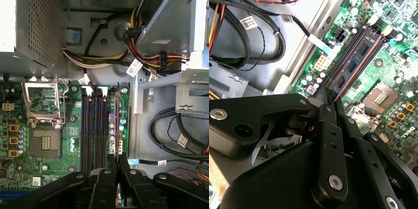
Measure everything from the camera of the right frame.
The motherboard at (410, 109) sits 25.1 centimeters from the camera.
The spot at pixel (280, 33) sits 21.6 centimeters from the camera.
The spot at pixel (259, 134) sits 7.1 centimeters from the camera.
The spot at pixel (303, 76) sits 24.0 centimeters from the camera.
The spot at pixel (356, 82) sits 24.1 centimeters from the camera.
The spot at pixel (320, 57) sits 21.6 centimeters from the camera.
